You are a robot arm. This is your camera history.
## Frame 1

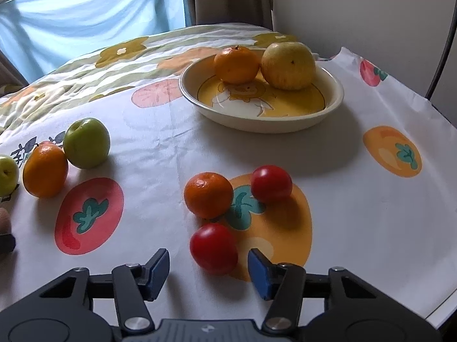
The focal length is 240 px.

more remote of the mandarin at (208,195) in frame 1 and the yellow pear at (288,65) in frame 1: The yellow pear.
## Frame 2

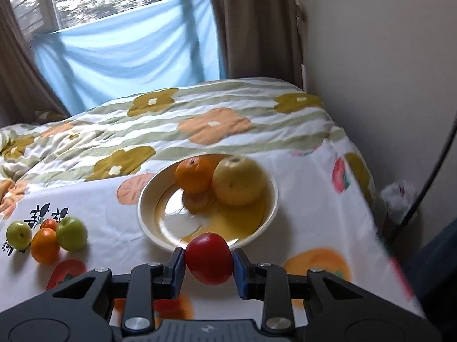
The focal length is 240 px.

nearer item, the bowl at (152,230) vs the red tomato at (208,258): The red tomato.
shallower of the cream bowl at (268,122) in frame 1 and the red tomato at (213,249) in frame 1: The red tomato.
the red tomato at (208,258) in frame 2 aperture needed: 2.5 centimetres.
